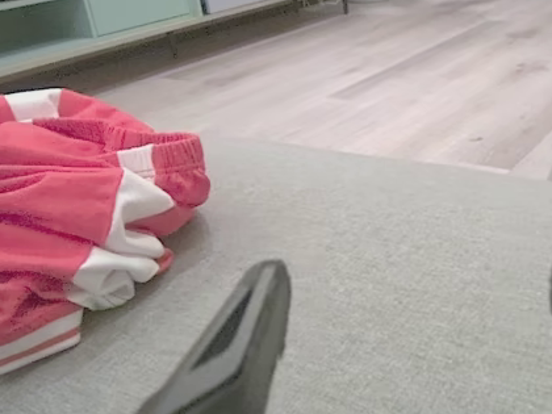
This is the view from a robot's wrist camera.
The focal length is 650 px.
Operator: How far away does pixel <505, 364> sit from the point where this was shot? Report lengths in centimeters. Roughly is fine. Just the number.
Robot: 26
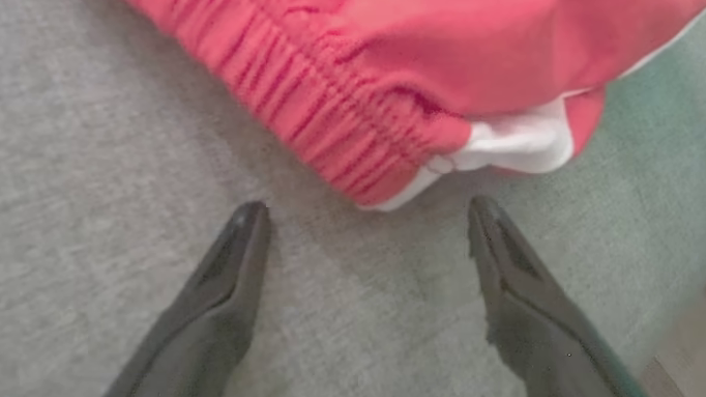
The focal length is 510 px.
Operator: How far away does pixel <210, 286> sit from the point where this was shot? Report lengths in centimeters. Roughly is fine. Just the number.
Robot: 8
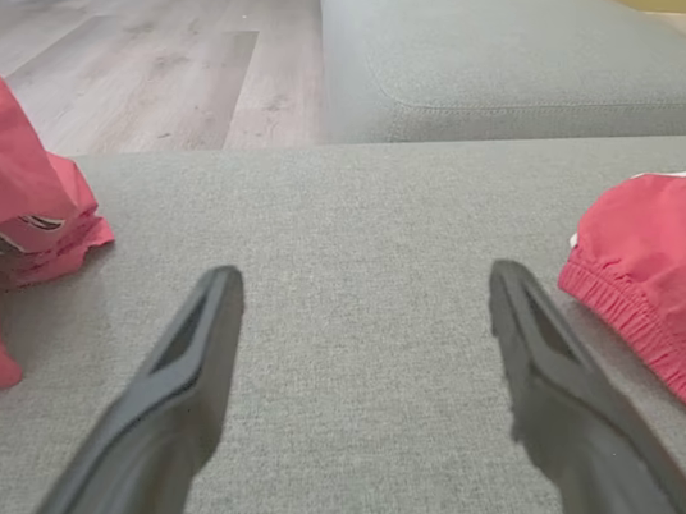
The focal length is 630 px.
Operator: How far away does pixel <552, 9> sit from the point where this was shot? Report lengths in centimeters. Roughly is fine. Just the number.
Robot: 98
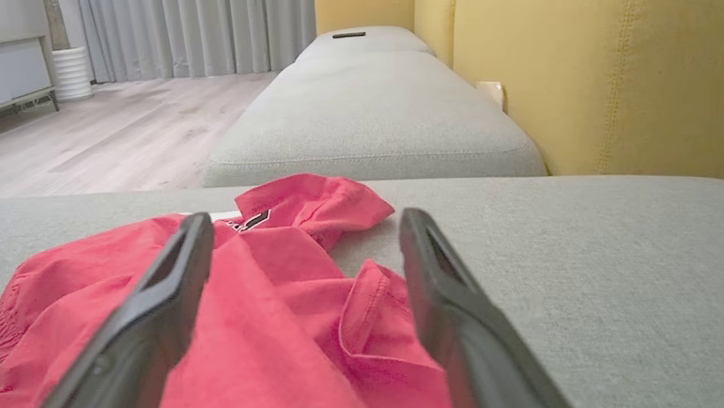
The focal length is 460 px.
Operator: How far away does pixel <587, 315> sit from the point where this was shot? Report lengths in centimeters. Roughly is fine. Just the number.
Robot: 30
